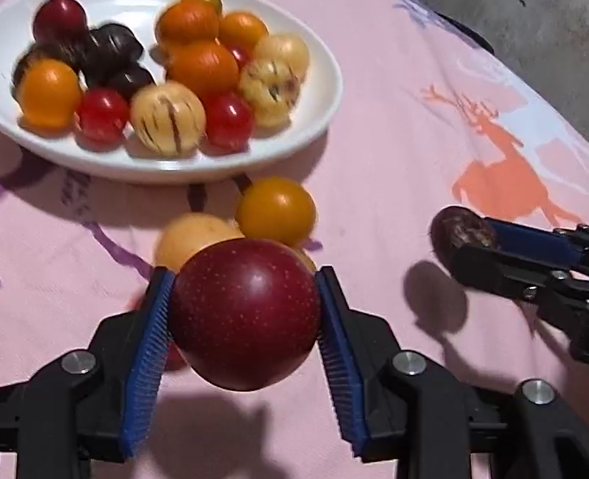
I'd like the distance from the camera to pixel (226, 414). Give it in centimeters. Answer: 16.3
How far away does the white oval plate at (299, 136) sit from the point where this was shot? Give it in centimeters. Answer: 22.7
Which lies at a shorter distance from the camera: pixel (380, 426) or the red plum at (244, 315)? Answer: pixel (380, 426)
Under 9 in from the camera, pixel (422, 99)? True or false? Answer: false
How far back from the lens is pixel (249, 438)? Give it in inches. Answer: 6.3
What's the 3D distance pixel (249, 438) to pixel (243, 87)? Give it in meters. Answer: 0.188
